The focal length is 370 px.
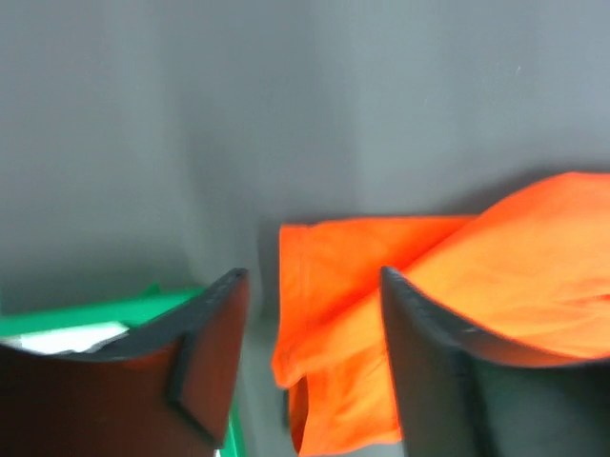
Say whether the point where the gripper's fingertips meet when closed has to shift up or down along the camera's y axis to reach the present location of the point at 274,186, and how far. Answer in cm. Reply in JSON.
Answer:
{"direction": "up", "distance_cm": 4.9}

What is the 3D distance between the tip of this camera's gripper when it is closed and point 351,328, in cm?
10.7

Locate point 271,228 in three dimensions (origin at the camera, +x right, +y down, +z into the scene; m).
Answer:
(-0.027, 0.000, 0.264)

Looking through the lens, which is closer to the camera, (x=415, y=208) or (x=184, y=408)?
(x=184, y=408)

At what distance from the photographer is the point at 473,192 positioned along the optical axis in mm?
261

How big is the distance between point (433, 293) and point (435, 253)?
2.7 centimetres

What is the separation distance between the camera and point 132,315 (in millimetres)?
208

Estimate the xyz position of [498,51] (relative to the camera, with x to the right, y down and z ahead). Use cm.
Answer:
(12.6, -11.8, 24.5)

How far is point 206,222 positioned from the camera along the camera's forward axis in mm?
262

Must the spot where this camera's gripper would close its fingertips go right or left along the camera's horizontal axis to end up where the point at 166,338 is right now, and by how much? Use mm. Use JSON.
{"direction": "left", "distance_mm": 32}

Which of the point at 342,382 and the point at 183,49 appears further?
the point at 342,382

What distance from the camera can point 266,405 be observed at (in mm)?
287

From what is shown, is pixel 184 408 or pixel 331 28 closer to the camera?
pixel 184 408

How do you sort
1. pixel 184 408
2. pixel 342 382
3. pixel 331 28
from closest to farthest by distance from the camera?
pixel 184 408 → pixel 331 28 → pixel 342 382

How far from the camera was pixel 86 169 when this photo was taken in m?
0.254

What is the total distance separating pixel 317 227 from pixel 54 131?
190mm

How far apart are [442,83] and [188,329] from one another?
0.768 ft

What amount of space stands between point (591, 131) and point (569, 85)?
0.118 feet

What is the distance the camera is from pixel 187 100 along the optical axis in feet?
0.813

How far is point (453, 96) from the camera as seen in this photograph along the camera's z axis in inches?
9.83

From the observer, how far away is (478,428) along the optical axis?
0.063 metres

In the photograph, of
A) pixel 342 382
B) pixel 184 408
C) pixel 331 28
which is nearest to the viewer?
pixel 184 408

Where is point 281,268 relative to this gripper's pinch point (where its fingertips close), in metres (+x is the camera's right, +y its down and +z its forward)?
(-0.021, 0.009, 0.110)

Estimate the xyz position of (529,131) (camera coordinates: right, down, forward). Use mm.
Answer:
(151, -67, 254)

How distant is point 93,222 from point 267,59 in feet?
0.542

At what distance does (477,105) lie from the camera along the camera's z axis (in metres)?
0.251

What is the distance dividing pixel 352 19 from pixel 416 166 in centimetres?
10.5
